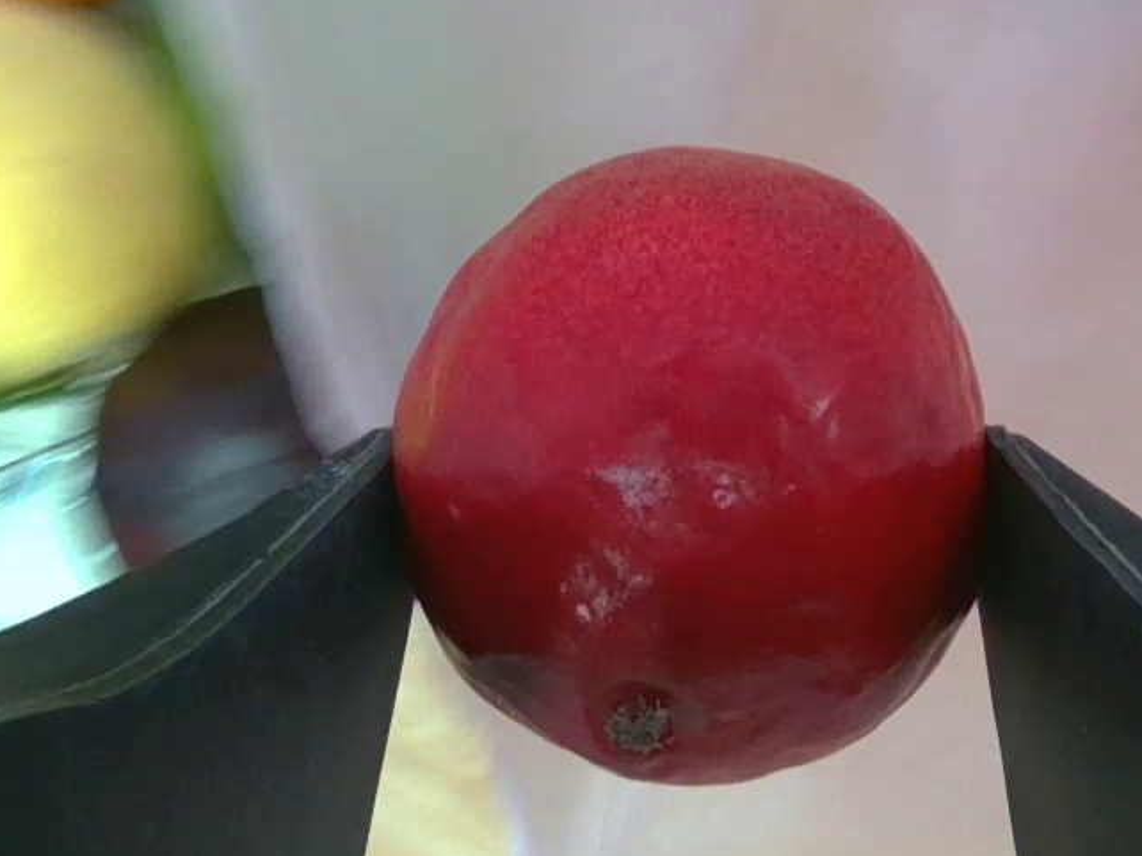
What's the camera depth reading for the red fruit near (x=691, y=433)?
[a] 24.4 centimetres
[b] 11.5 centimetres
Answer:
b
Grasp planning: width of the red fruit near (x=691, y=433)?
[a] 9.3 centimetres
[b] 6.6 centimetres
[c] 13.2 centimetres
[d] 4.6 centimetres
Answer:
b
